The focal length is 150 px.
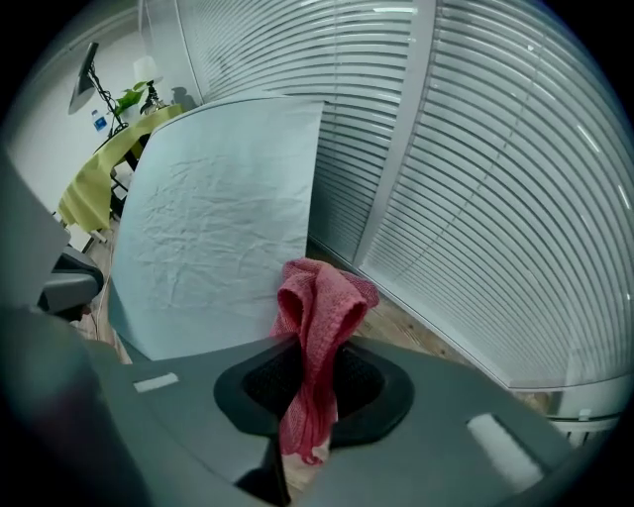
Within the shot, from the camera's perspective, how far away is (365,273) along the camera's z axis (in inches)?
26.58

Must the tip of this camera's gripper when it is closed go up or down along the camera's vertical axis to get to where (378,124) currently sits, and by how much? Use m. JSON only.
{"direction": "up", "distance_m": 0.333}

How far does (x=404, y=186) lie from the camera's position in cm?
31.0

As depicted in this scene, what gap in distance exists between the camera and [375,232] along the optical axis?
46.9 centimetres

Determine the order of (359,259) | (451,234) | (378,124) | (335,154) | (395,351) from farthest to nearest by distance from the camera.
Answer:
(359,259) > (335,154) > (451,234) > (378,124) > (395,351)

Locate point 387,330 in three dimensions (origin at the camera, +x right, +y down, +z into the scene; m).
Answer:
(0.307, 0.328, 0.576)

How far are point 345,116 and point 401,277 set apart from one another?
56.0 cm

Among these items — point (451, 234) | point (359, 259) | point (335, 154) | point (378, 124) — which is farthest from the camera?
point (359, 259)

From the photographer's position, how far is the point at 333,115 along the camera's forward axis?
0.291 metres

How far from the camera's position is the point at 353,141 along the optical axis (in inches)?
12.25

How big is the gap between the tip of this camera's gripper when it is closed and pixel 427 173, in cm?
36.2

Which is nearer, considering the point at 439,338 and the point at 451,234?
the point at 451,234

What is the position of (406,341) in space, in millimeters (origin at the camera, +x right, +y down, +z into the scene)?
(389, 376, 542)

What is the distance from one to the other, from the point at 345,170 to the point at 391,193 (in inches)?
5.74

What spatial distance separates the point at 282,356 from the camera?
2.83 inches

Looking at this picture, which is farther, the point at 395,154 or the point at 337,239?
the point at 337,239

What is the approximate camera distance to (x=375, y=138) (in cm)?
27.2

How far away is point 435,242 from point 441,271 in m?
0.116

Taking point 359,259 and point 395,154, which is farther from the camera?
point 359,259

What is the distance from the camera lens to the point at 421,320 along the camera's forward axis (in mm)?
555

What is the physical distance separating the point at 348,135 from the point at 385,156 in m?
0.109

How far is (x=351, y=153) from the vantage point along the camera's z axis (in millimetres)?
341

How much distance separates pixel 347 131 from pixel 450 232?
35.5 centimetres

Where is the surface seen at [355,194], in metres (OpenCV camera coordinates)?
(0.114, -0.181, 0.424)

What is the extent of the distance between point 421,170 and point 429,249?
0.733 feet

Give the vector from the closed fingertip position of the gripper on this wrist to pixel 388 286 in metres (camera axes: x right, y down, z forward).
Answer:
(0.322, 0.087, 0.508)

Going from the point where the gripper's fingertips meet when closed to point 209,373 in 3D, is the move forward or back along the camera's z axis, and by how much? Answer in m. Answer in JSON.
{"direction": "back", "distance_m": 0.066}
